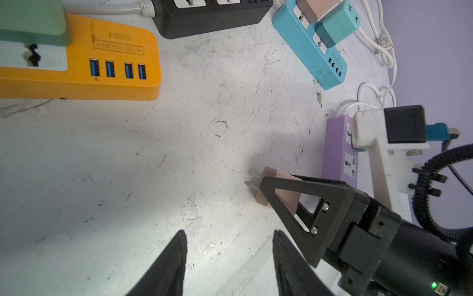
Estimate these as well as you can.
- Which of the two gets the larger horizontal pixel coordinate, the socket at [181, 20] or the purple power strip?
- the purple power strip
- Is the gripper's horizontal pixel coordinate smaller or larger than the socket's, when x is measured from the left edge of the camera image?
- larger
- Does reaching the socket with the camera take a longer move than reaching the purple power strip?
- no
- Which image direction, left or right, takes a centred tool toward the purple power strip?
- right
